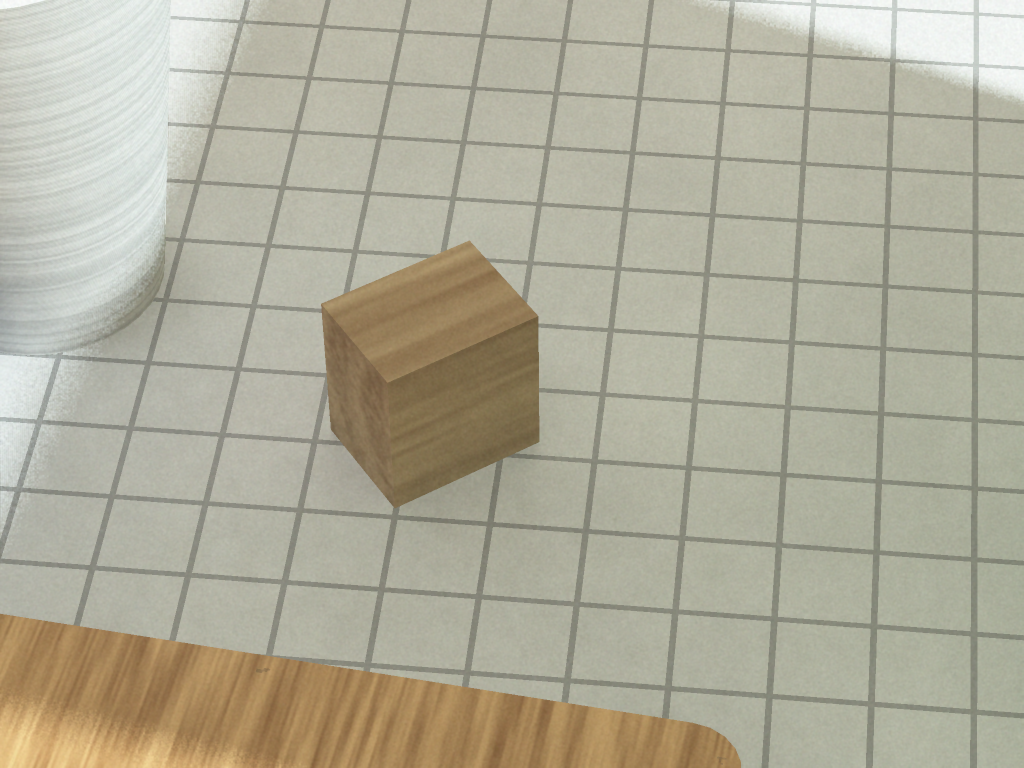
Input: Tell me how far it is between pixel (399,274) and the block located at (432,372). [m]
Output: 0.026 m.
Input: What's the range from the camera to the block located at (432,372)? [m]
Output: 0.588 m.
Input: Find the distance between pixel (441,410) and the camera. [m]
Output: 0.597 m.
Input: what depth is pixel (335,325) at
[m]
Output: 0.596 m.
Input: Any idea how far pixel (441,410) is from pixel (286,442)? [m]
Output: 0.041 m.
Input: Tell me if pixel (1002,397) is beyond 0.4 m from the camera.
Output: Yes.
